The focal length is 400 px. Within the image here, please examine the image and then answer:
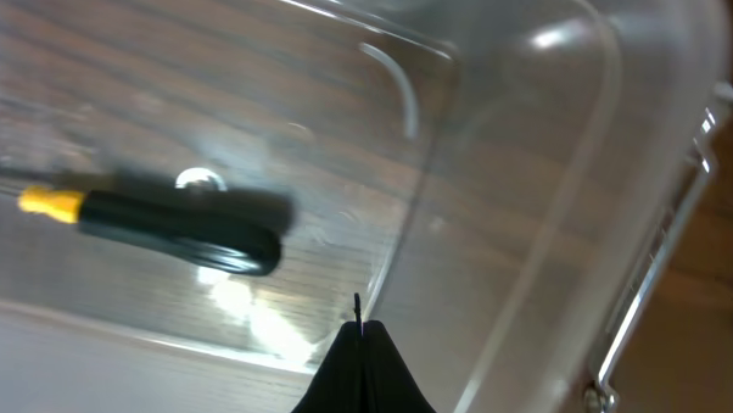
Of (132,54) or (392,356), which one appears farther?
(132,54)

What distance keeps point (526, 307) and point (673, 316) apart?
0.247 feet

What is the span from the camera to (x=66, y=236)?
167mm

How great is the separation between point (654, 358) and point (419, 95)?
18.3 cm

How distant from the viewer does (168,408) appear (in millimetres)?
201

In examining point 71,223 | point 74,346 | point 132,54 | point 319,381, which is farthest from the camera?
point 74,346

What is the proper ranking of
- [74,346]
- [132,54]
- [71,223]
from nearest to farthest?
[132,54] → [71,223] → [74,346]

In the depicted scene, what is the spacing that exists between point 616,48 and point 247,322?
19.3cm

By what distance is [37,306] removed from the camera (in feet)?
0.582

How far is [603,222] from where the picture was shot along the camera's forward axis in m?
0.176

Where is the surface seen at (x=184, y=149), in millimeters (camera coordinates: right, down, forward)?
(-73, -23, 156)

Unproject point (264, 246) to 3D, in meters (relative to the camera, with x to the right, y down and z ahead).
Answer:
(-0.042, 0.017, 0.163)

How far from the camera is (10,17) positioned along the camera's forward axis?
13.8 cm

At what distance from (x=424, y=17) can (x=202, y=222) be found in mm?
118

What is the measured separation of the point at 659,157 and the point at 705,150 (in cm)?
1.9

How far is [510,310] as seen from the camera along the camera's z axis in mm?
190

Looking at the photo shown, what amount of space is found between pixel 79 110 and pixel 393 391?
0.159m

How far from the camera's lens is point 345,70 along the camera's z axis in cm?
14.9

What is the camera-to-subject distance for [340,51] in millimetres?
147

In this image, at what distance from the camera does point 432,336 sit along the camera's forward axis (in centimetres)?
19.3

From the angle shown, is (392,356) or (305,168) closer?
(392,356)

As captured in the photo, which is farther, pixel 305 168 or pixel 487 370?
pixel 487 370

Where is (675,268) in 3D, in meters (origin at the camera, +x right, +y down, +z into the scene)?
(0.145, 0.029, 0.186)
